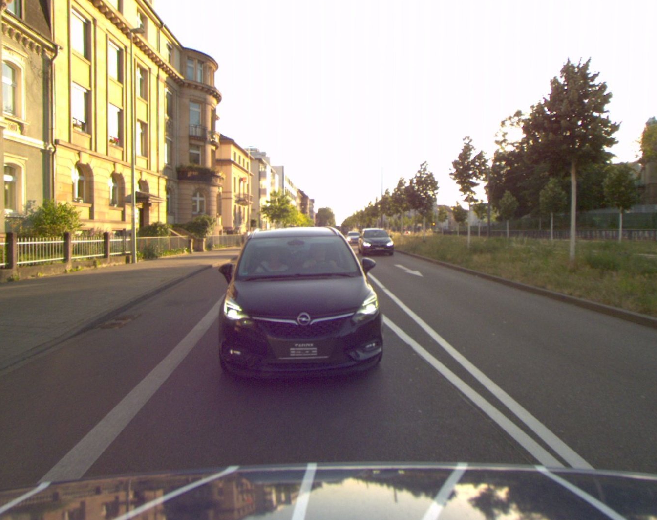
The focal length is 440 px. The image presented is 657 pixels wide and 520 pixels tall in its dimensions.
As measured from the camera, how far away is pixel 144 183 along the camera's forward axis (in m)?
29.2

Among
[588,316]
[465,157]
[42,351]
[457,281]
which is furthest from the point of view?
[465,157]

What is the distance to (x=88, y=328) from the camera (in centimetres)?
771

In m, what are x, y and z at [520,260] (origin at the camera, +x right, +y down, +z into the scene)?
(6.85, 0.00, 16.20)

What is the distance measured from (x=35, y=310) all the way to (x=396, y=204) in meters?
36.8

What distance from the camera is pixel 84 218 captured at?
22.1 metres

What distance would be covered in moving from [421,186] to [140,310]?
25617mm

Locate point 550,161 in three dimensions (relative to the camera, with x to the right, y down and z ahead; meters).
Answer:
(6.40, -2.88, 13.00)

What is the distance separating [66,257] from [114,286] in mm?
3389

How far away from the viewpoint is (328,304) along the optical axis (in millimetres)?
4535

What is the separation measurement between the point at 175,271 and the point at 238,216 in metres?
41.7

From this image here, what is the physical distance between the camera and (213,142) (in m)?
38.0

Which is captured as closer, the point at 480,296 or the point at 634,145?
the point at 480,296

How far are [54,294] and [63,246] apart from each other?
4.15 meters

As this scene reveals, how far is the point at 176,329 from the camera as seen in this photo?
7.96 meters

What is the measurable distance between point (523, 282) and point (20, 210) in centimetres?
1854

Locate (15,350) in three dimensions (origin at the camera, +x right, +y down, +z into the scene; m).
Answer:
(-4.58, 1.30, 6.38)

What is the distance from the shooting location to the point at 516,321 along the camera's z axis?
790 centimetres

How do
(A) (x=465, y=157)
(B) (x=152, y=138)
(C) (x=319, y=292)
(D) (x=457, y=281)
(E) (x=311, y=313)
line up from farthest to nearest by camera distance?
(B) (x=152, y=138) > (A) (x=465, y=157) > (D) (x=457, y=281) > (C) (x=319, y=292) > (E) (x=311, y=313)

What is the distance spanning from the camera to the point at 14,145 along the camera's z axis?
16.8 m

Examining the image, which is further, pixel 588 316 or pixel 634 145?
pixel 634 145

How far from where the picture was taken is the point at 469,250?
2219 centimetres
